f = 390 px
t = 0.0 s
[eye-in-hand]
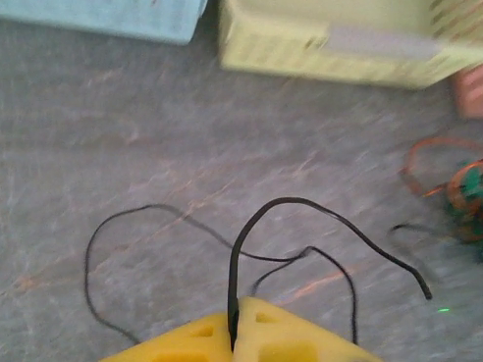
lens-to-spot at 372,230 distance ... 0.318 m
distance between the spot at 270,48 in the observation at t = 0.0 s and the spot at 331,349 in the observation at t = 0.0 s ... 0.240 m
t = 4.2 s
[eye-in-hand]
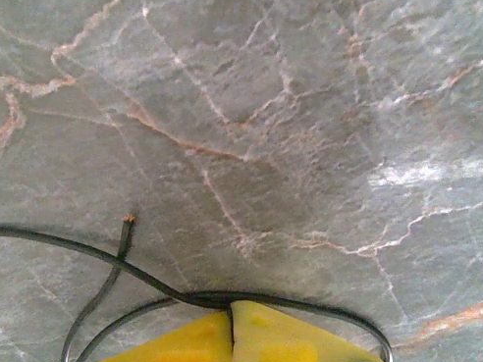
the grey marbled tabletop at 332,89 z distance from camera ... 0.066 m
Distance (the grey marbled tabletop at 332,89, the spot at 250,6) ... 0.019 m
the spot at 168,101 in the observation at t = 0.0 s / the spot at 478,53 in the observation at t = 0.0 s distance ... 0.224 m
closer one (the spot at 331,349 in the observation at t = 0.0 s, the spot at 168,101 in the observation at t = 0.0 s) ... the spot at 331,349 in the observation at t = 0.0 s
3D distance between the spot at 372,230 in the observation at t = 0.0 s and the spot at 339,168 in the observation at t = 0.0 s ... 0.058 m
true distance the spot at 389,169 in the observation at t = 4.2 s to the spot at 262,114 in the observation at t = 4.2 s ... 0.026 m
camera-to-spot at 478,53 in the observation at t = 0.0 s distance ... 0.269 m
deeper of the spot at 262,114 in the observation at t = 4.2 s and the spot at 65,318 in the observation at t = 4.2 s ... the spot at 65,318 in the observation at t = 4.2 s
